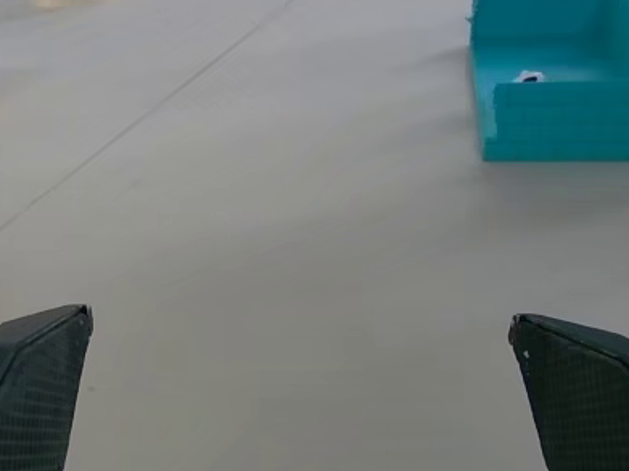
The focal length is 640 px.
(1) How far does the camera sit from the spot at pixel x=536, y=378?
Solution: 9 centimetres.
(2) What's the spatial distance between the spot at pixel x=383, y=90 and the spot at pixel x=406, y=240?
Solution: 16 centimetres.
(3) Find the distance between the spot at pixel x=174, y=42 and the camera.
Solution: 52 centimetres.
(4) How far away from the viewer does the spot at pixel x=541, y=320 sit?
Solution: 10 centimetres.
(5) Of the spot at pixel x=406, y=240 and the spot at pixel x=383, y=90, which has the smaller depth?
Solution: The spot at pixel x=406, y=240.
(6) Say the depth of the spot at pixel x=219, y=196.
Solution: 30 centimetres.
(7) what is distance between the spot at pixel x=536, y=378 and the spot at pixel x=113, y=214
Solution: 24 centimetres.
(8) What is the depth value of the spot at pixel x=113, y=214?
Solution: 30 centimetres.
